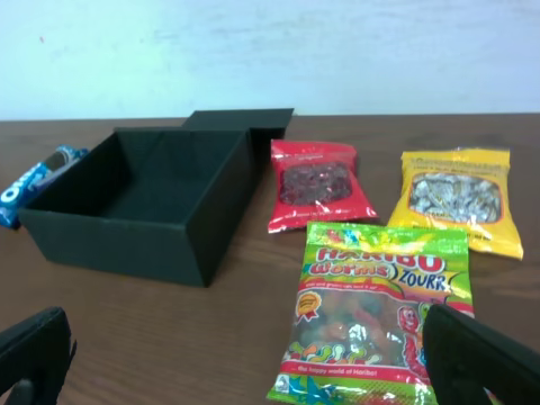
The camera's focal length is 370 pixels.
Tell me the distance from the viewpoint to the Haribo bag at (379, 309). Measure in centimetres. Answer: Roughly 28.6 cm.
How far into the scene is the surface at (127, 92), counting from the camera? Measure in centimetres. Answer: Somewhere near 74.9 cm.
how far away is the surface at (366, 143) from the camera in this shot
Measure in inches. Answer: The surface at (366, 143) sits about 21.1 in away.
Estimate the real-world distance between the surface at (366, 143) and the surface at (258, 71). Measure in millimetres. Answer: It's about 245 mm.
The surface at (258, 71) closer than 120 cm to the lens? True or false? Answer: True
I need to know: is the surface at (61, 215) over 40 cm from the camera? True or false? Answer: False
